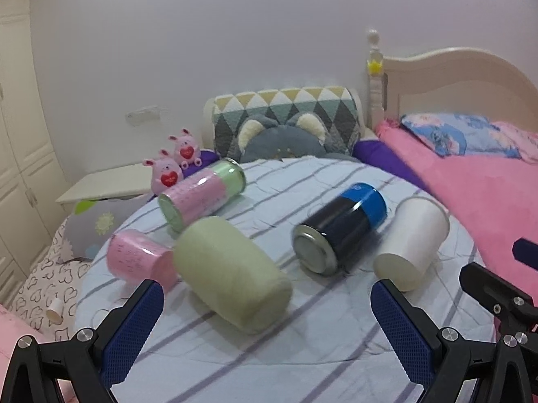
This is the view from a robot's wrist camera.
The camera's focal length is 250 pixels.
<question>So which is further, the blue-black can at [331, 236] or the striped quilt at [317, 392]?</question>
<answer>The blue-black can.</answer>
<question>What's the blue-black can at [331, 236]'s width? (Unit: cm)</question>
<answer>About 6 centimetres.</answer>
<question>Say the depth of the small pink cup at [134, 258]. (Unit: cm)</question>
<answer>About 24 centimetres.</answer>
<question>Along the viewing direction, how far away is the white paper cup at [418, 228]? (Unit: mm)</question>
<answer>About 213 millimetres.</answer>
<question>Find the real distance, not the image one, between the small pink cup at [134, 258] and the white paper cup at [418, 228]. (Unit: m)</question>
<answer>About 0.29 metres.</answer>
